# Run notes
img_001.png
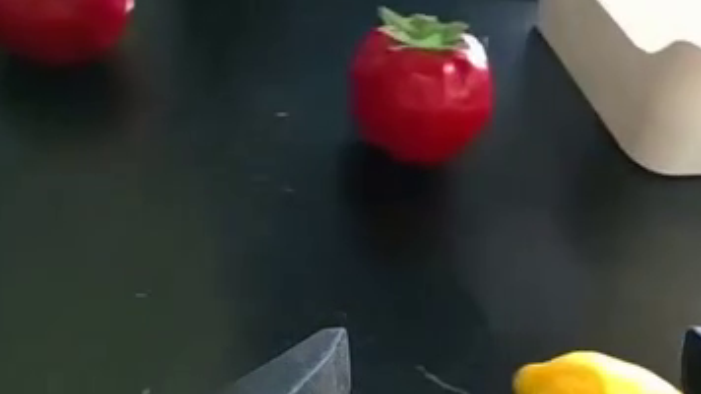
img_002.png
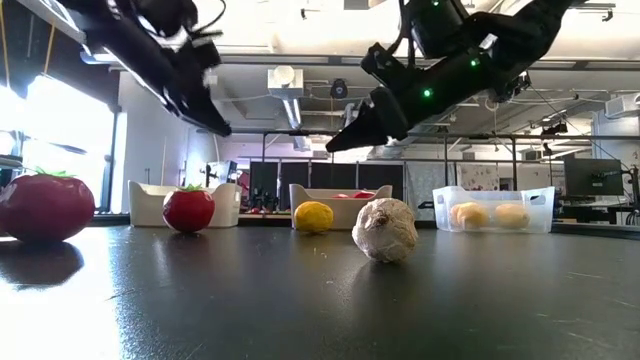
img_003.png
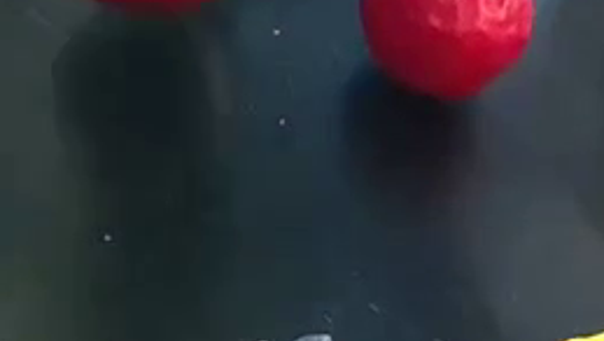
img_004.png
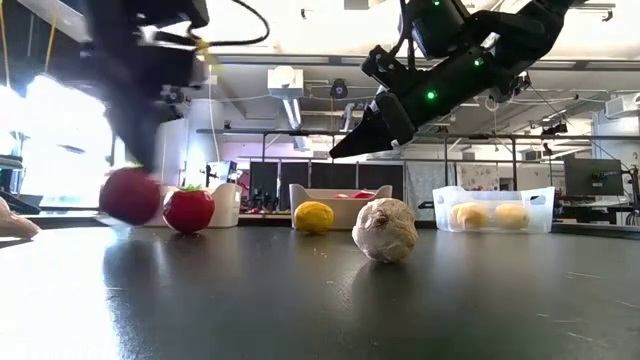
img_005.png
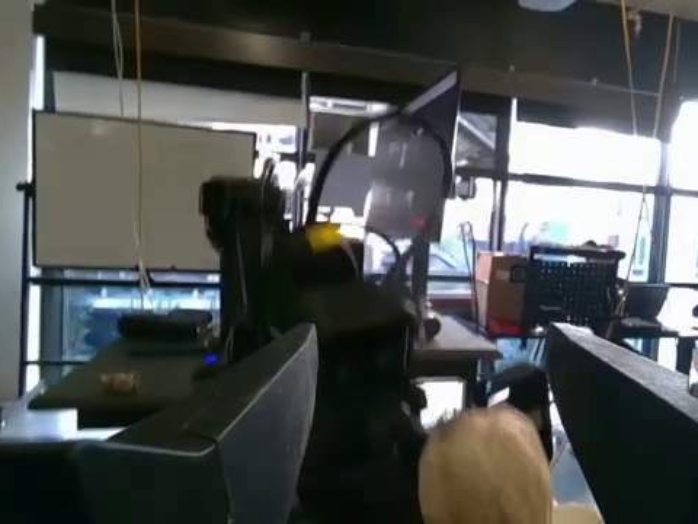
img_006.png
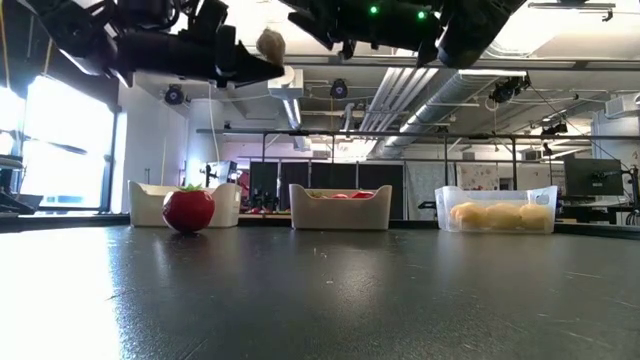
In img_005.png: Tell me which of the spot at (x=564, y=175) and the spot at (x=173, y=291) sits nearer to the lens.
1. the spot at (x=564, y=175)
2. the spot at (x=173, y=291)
2
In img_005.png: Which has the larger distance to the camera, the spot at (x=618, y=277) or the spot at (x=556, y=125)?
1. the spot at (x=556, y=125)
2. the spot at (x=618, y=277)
1
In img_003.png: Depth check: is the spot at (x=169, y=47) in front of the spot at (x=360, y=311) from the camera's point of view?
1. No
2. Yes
1
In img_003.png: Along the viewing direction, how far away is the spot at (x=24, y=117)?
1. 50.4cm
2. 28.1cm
2
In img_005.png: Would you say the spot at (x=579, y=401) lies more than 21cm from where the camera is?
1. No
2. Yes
1
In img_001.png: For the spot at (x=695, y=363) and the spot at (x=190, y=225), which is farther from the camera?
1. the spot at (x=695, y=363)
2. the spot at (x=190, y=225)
2
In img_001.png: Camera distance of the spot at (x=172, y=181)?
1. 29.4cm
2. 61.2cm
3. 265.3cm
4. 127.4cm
1
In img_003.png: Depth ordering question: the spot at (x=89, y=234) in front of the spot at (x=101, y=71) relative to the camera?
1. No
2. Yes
2
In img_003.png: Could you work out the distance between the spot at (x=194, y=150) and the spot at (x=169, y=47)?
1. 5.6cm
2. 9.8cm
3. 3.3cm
1
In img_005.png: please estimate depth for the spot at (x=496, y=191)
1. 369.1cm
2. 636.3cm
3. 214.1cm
1
